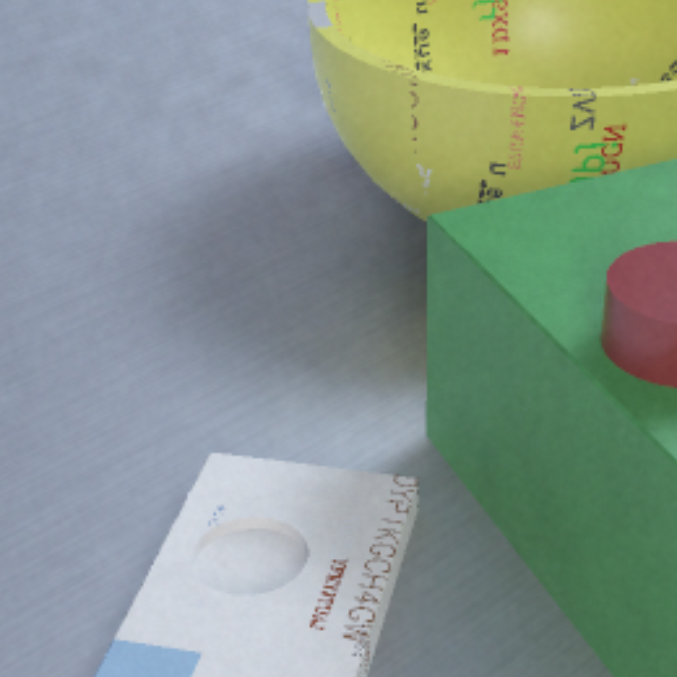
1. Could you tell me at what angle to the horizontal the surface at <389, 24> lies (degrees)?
Approx. 76 degrees.
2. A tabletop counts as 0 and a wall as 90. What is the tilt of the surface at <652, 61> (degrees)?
Approx. 59 degrees.
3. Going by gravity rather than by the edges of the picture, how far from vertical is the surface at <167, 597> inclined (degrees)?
Approx. 90 degrees.
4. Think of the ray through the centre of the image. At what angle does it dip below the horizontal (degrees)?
Approx. 33 degrees.
